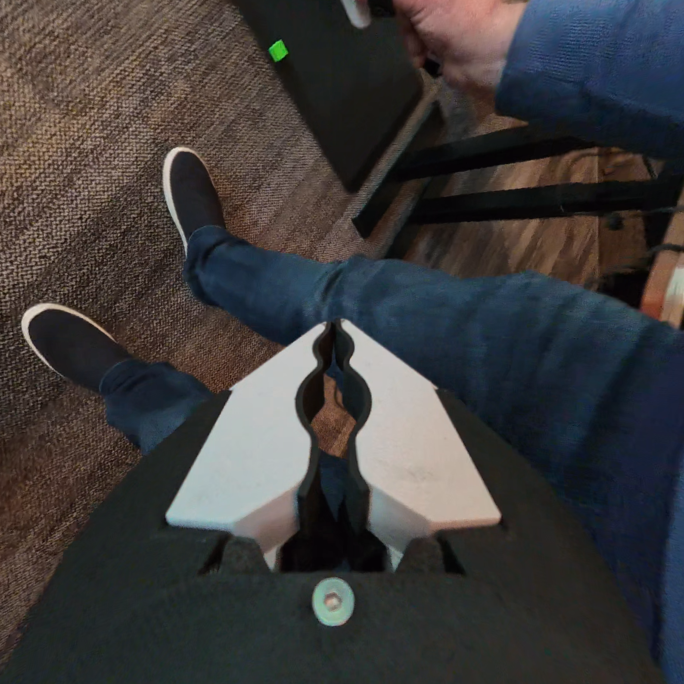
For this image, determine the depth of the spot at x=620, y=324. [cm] Close to 24.7 centimeters.
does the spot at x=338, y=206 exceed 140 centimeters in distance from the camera no
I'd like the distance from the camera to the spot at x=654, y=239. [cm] Looks like 73.9 centimeters.
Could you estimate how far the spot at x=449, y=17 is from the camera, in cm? 30.6 centimeters.
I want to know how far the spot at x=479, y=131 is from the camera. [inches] The depth is 59.6 inches.
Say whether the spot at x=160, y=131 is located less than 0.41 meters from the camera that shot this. no
